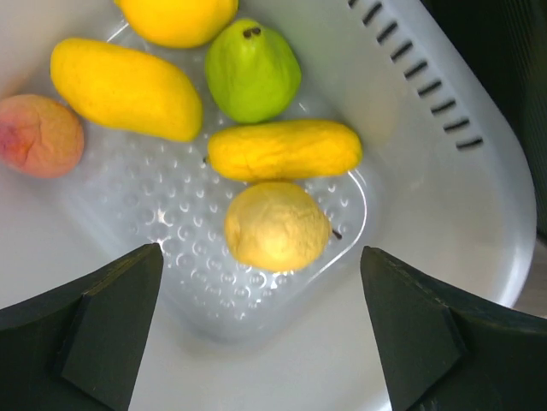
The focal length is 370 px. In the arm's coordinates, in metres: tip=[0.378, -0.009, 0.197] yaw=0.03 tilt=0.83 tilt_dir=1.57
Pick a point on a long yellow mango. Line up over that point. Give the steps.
Long yellow mango: pixel (125, 87)
Where the gripper would land: (257, 227)
Gap right in the picture ~ -0.094 m
Gap up in the picture ~ 0.099 m
Picture right, in the arm's axes = (cos(yaw), sin(yaw)) = (cos(0.03), sin(0.03)) = (1.000, 0.030)
Picture up, in the arm's axes = (-sin(yaw), cos(yaw)) = (-0.030, 1.000)
Move = gap right * picture right + gap up * picture up = -0.094 * (1.000, 0.030) + 0.099 * (-0.030, 1.000) = (-0.097, 0.096) m
Target = tip + move = (0.378, -0.009) + (-0.097, 0.096) = (0.281, 0.087) m
Length of the move = sqrt((-0.097)**2 + 0.096**2) = 0.136 m
Lined up already (within 0.02 m)? 0.136 >= 0.02, so no
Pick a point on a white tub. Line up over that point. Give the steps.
White tub: pixel (451, 197)
Where the gripper would land: (257, 227)
Gap right in the picture ~ 0.117 m
Gap up in the picture ~ 0.021 m
Picture right, in the arm's axes = (cos(yaw), sin(yaw)) = (cos(0.03), sin(0.03)) = (1.000, 0.030)
Picture up, in the arm's axes = (-sin(yaw), cos(yaw)) = (-0.030, 1.000)
Move = gap right * picture right + gap up * picture up = 0.117 * (1.000, 0.030) + 0.021 * (-0.030, 1.000) = (0.116, 0.025) m
Target = tip + move = (0.378, -0.009) + (0.116, 0.025) = (0.494, 0.016) m
Length of the move = sqrt(0.116**2 + 0.025**2) = 0.119 m
Lined up already (within 0.02 m)? 0.119 >= 0.02, so no
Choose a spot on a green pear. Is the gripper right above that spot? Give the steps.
Green pear: pixel (252, 70)
Where the gripper would land: (257, 227)
Gap right in the picture ~ -0.002 m
Gap up in the picture ~ 0.102 m
Picture right, in the arm's axes = (cos(yaw), sin(yaw)) = (cos(0.03), sin(0.03)) = (1.000, 0.030)
Picture up, in the arm's axes = (-sin(yaw), cos(yaw)) = (-0.030, 1.000)
Move = gap right * picture right + gap up * picture up = -0.002 * (1.000, 0.030) + 0.102 * (-0.030, 1.000) = (-0.005, 0.102) m
Target = tip + move = (0.378, -0.009) + (-0.005, 0.102) = (0.373, 0.093) m
Length of the move = sqrt((-0.005)**2 + 0.102**2) = 0.102 m
Lined up (within 0.02 m)? 0.102 >= 0.02, so no
